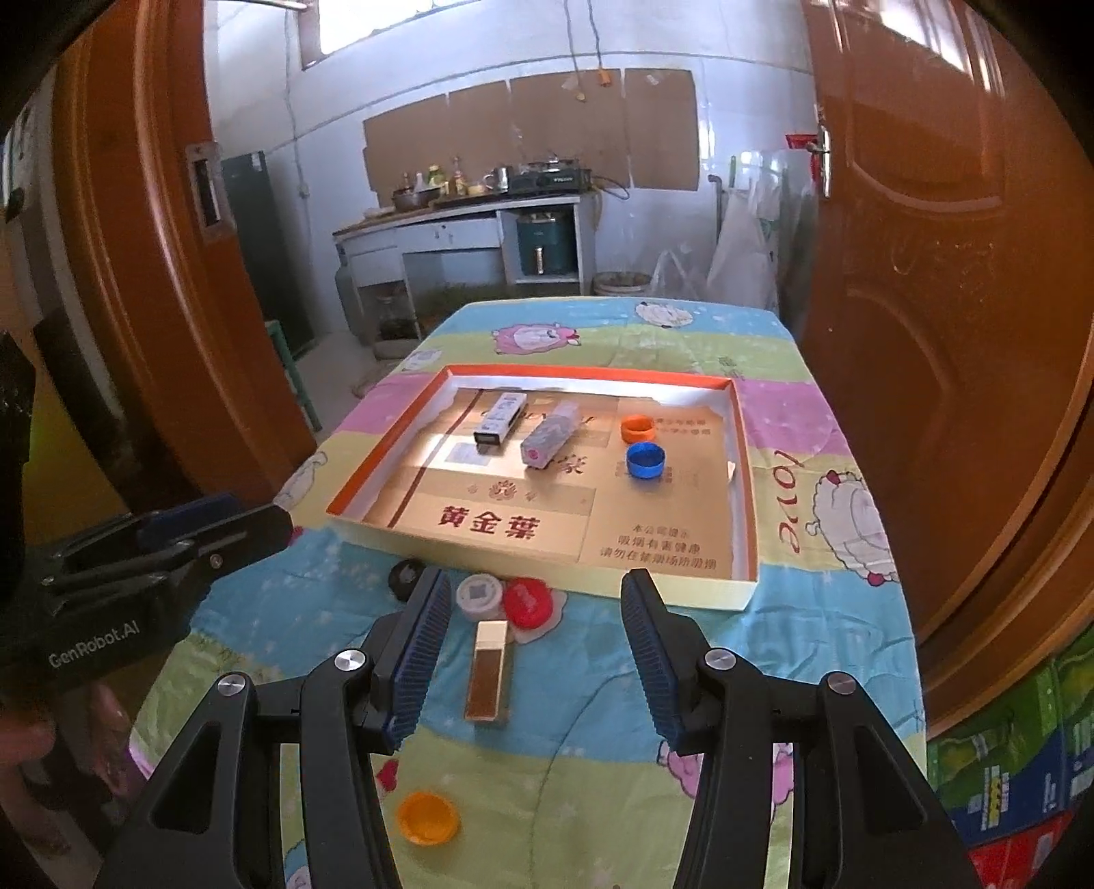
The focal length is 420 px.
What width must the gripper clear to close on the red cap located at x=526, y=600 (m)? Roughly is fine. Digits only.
0.03
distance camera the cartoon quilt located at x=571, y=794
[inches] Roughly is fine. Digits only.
6
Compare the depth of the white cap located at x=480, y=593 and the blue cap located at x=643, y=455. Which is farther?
blue cap
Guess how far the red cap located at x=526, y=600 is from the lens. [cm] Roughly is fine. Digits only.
24
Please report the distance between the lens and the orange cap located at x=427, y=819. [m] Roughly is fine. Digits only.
0.15
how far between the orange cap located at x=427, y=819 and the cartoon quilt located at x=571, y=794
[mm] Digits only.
75
